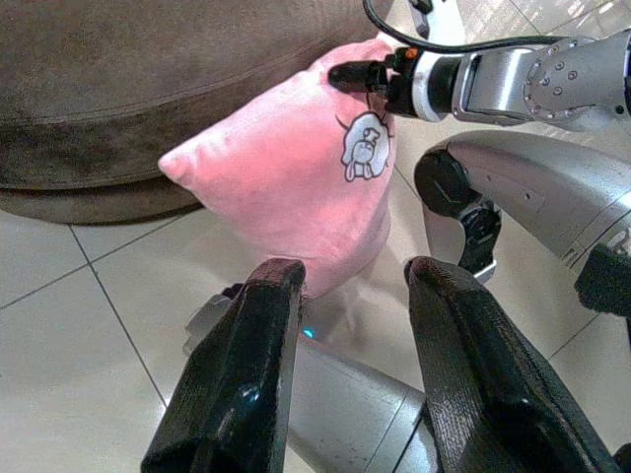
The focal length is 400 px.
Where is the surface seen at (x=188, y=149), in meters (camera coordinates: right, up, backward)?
(-0.118, 0.081, -0.367)

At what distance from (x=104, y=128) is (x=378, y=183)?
288mm

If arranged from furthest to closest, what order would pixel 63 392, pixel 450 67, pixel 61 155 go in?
1. pixel 63 392
2. pixel 61 155
3. pixel 450 67

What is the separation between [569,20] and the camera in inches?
38.58

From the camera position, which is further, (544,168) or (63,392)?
(63,392)

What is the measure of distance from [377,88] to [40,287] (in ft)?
1.937

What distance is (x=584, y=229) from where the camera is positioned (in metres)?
0.327

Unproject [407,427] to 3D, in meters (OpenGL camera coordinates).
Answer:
(0.047, -0.101, -0.214)

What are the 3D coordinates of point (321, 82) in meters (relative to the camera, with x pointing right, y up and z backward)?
(0.003, 0.152, -0.394)

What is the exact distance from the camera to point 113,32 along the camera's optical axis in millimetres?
338

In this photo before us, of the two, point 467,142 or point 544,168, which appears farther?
point 467,142

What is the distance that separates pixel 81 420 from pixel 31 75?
0.486 metres

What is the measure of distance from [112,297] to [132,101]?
38.4 centimetres

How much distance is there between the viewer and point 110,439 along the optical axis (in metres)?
0.581

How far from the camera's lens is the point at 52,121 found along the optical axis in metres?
0.352

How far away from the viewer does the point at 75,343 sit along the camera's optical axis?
0.612 m

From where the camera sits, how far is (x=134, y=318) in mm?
633

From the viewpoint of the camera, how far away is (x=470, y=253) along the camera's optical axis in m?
0.527

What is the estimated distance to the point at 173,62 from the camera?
0.358m

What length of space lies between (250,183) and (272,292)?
1.071 ft

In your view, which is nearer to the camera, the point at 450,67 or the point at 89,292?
the point at 450,67

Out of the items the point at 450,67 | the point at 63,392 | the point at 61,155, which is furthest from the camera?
the point at 63,392

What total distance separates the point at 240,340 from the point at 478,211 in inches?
18.41
